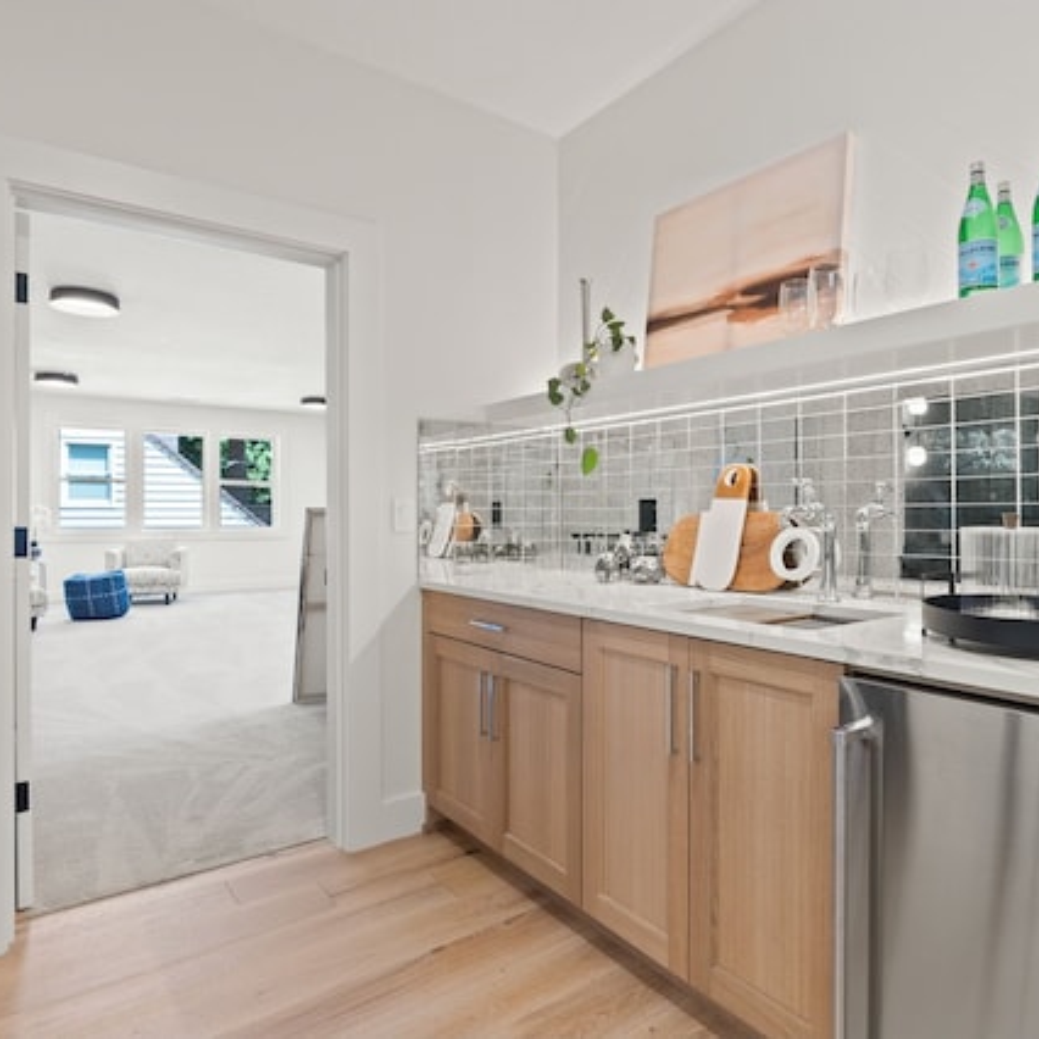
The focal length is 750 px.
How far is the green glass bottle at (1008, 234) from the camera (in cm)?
162.6
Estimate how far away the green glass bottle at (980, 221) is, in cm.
165.2
